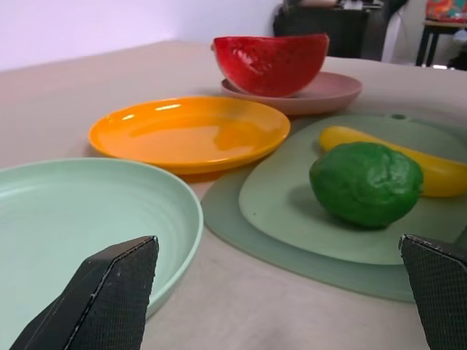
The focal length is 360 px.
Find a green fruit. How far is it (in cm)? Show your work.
Location: (365, 183)
Endpoints: (315, 162), (415, 204)
Size in pixels = sqrt((415 - 315)^2 + (204 - 162)^2) = 108 px
Physical size ≈ 6.6 cm
Distance from the camera = focal length * physical size / size in pixels = 360 * 6.6 / 108 = 22.0 cm
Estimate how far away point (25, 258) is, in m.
0.208
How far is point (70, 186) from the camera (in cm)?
26.9
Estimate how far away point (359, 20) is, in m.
1.151
